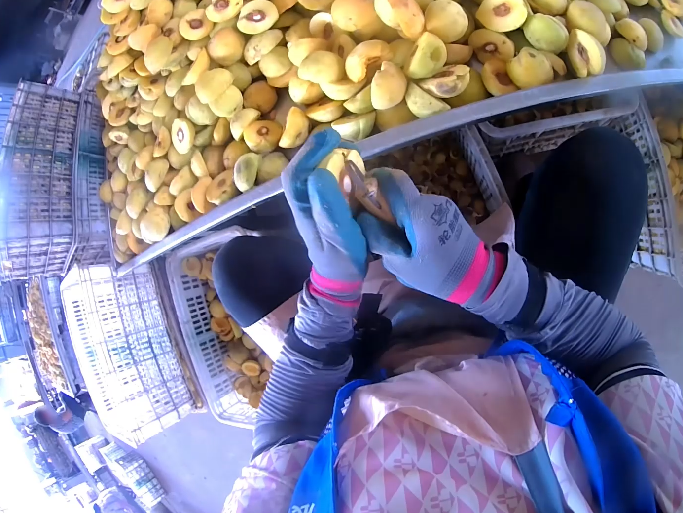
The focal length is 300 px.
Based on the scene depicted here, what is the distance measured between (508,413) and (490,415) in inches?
0.58

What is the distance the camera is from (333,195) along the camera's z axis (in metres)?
0.231

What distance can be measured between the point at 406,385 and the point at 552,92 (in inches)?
14.21

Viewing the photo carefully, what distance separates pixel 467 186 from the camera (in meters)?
0.698

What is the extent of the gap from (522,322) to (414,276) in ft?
0.367

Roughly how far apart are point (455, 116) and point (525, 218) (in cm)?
16.4

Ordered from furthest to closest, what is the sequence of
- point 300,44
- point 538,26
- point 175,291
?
1. point 175,291
2. point 300,44
3. point 538,26

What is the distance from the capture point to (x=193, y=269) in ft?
2.789

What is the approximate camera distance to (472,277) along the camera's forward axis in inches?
9.30

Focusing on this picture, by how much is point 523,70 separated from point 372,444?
42.1cm

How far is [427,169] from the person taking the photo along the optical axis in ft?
2.353

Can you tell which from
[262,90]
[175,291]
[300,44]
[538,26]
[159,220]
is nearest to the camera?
[538,26]

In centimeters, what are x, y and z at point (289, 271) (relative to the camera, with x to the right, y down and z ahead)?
(-7.1, 2.0, 40.7)

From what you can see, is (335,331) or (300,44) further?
(300,44)

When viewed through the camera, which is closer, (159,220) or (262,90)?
(262,90)

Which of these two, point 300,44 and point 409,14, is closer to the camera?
point 409,14

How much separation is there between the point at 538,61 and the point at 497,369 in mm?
343

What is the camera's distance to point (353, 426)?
8.82 inches

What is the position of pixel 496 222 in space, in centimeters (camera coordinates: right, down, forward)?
(24.8, -5.3, 43.9)

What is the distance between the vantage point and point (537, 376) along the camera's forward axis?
20.3 centimetres

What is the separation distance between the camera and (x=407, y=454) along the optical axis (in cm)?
19.5

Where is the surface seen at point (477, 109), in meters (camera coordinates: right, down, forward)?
(0.154, -0.170, 0.292)

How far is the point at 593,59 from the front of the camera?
0.669ft
